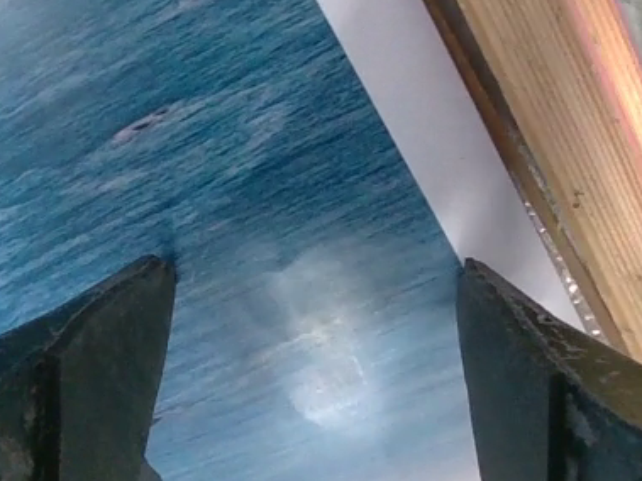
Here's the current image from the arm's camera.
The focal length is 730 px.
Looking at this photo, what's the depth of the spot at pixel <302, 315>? 0.159 meters
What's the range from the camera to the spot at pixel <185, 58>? 0.136 meters
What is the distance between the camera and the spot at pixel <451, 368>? 0.161 meters
